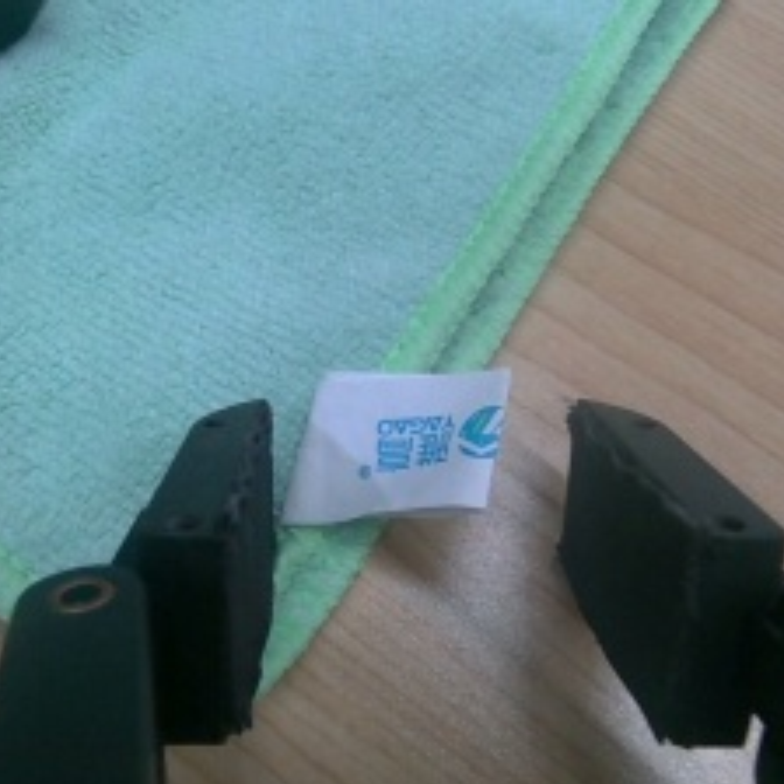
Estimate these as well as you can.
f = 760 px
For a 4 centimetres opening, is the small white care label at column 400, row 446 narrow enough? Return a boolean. True
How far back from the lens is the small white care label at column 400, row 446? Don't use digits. Nine centimetres.
